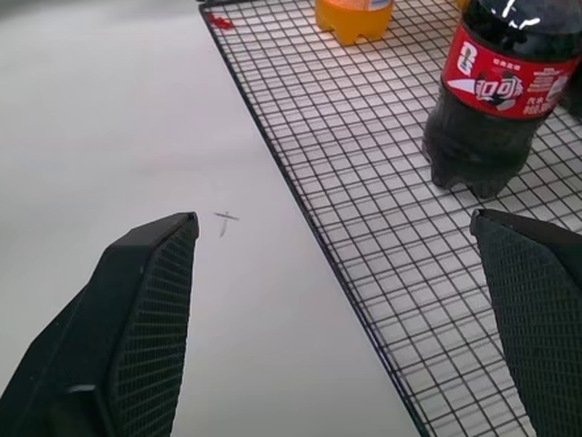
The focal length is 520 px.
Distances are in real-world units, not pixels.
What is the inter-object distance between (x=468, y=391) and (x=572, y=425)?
0.567 ft

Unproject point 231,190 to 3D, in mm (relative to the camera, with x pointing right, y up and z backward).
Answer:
(-34, 16, -296)

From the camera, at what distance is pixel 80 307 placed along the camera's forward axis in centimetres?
6.8

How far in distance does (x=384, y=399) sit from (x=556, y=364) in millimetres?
162

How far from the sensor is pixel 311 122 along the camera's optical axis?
34.0 cm

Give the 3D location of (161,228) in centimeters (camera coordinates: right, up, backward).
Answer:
(-2.3, -0.2, -9.1)

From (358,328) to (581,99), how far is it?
23.3cm

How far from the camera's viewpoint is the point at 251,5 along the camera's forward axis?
16.94 inches

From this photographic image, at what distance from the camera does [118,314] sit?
2.63 inches

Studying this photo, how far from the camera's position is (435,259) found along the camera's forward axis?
0.906 ft

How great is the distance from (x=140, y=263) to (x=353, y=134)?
27.5 centimetres

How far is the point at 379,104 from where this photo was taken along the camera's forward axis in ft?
1.172

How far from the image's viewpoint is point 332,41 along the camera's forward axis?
406mm

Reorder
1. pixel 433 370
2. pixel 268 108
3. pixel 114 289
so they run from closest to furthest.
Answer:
pixel 114 289 → pixel 433 370 → pixel 268 108

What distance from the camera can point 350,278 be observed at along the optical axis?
265 millimetres

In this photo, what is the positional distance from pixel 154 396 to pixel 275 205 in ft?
0.729

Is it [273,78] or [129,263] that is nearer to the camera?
[129,263]

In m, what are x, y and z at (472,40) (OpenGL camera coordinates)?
(0.089, 0.087, -0.249)

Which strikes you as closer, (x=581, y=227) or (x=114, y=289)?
(x=114, y=289)

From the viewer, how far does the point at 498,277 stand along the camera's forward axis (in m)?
0.093

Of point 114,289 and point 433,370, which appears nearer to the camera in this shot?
point 114,289

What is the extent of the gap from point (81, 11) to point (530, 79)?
0.339 m

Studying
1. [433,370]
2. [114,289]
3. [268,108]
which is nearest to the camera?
[114,289]
